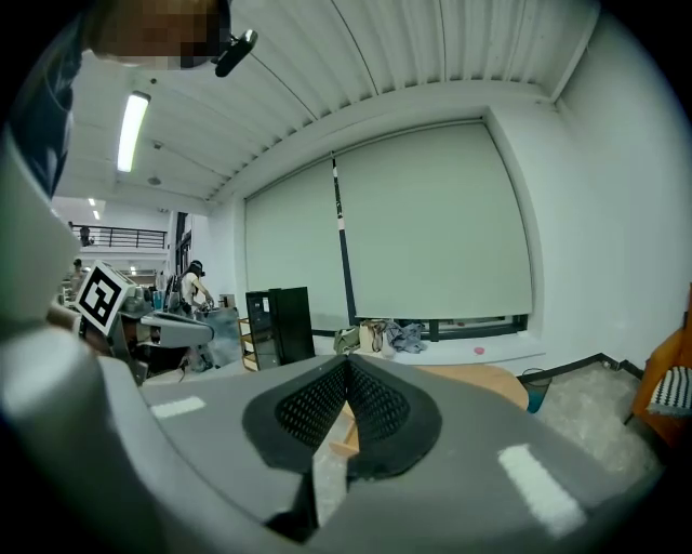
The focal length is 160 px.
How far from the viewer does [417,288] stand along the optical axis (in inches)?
55.21

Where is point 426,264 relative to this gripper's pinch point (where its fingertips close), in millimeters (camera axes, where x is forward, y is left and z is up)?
(1248, -698, 134)

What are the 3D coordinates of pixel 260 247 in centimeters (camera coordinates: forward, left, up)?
(222.4, 130.2, 39.1)

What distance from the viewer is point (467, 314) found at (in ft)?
3.95

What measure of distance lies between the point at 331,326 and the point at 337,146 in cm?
204.5

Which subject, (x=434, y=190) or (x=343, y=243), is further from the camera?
(x=343, y=243)

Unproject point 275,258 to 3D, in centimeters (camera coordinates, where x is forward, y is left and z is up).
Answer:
(208.9, 98.6, 21.1)

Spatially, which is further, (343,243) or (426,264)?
(343,243)

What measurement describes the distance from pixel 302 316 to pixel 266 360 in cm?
48.2

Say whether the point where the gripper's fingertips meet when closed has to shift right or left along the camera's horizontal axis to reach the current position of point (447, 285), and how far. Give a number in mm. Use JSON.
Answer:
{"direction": "right", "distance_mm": 861}

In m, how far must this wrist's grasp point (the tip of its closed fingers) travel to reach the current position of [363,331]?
1.41

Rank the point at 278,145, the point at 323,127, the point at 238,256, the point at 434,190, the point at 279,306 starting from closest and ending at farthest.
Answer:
the point at 279,306 → the point at 434,190 → the point at 323,127 → the point at 278,145 → the point at 238,256

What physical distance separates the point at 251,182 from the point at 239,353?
2.52 meters

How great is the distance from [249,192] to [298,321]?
2.26 m

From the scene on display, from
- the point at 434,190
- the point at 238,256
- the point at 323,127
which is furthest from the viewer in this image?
the point at 238,256

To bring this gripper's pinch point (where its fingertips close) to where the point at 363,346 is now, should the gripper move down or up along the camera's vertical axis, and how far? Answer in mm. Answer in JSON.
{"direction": "down", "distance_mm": 617}

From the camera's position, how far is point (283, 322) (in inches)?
45.21

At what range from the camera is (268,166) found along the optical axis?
1.77 m

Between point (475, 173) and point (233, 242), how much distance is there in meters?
3.14

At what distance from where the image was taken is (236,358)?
1969mm

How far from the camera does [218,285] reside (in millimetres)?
2447

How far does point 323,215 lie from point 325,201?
0.538ft

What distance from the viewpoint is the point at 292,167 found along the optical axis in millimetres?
1835

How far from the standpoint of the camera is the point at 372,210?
154.2 cm

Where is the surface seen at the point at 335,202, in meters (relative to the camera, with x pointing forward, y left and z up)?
(1.689, 0.135, 0.771)

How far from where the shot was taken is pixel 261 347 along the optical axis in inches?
46.90
